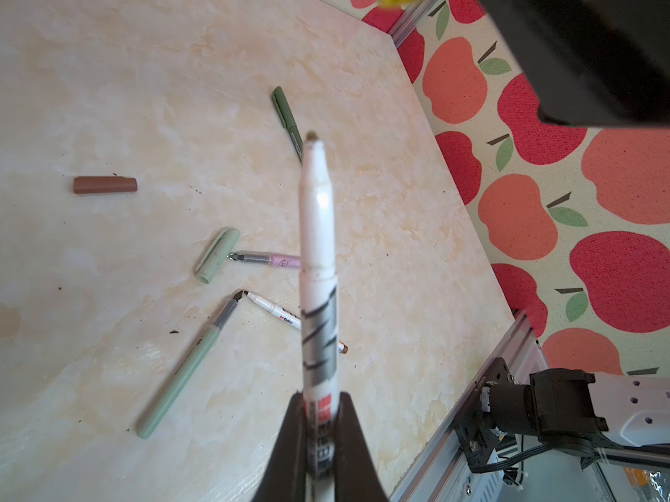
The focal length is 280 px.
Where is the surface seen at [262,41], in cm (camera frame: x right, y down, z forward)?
(-10.7, -28.7, 40.0)

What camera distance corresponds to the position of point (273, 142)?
35.4cm

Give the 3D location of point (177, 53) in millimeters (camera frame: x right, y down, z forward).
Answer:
(-178, -209, 303)

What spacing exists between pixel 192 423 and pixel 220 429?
0.023 metres

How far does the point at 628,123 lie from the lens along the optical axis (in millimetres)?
70

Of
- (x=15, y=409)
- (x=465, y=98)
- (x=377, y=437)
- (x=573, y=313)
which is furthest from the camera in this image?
(x=465, y=98)

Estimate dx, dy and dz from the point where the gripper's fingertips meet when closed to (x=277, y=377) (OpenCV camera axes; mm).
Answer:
(-49, 63, 172)

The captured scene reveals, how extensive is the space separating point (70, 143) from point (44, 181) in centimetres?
3.7

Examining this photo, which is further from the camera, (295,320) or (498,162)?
(498,162)

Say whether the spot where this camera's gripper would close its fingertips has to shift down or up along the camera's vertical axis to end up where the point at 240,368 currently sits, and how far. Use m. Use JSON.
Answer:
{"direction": "down", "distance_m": 0.049}

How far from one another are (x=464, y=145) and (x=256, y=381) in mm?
695

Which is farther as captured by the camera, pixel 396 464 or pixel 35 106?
pixel 396 464

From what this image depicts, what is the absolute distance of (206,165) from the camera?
11.22 inches

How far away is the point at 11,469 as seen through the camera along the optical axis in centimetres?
15.2

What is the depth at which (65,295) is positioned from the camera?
187 millimetres

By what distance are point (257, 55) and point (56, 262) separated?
1.116 ft

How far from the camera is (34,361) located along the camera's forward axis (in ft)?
0.554

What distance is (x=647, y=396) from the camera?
32.8 cm

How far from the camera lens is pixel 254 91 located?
36.0 cm

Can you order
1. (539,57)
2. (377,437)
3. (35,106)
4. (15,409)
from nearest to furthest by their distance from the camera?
(539,57) < (15,409) < (35,106) < (377,437)

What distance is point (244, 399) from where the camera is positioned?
0.243 metres

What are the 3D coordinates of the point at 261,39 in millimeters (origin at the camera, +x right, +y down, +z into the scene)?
(-109, -289, 399)

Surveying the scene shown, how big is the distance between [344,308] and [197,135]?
0.805 feet

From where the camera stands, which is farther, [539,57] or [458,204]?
[458,204]

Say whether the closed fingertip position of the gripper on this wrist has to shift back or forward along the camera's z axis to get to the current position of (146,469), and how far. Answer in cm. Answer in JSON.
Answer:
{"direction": "forward", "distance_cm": 9.4}

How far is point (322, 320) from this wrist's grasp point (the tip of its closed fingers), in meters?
0.040

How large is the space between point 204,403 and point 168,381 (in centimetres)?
3.3
